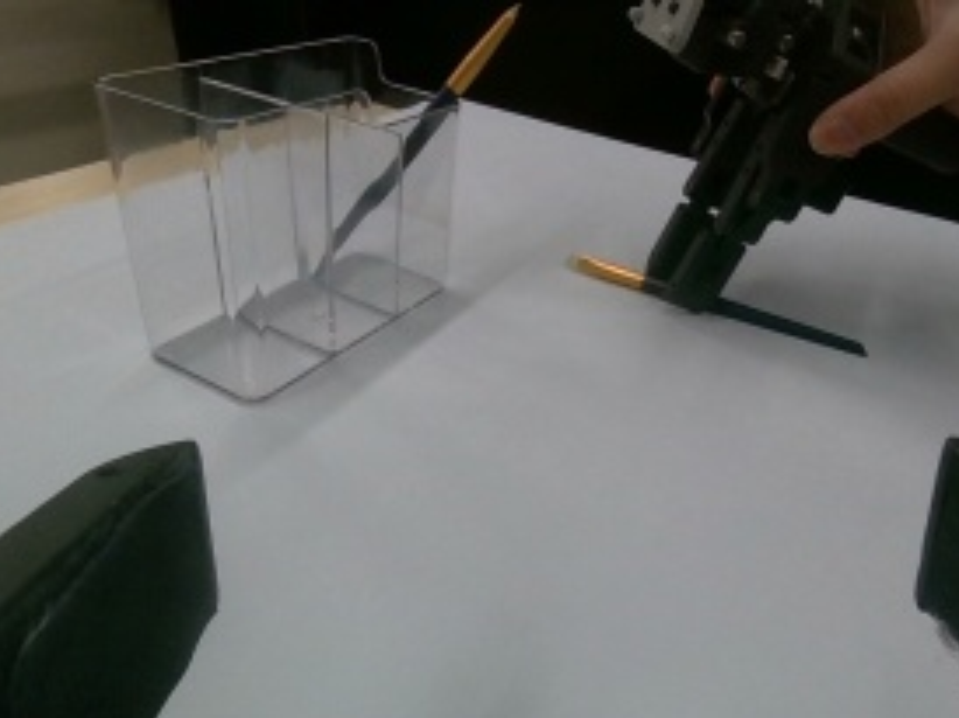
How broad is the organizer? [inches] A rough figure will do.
~5 in
